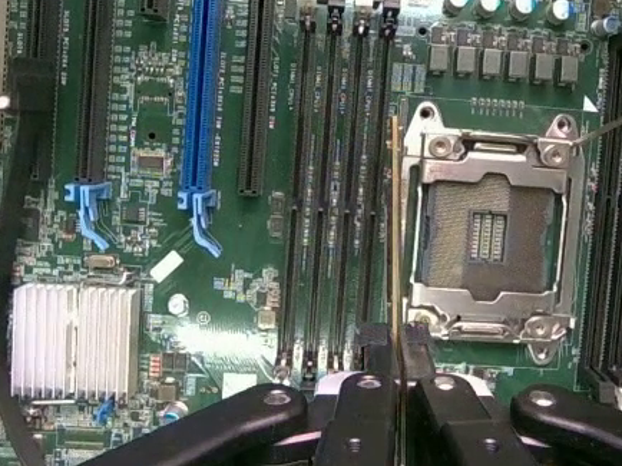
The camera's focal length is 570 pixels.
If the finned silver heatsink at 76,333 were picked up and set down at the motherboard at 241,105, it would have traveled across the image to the right.
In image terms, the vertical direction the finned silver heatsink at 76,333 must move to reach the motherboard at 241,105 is up.
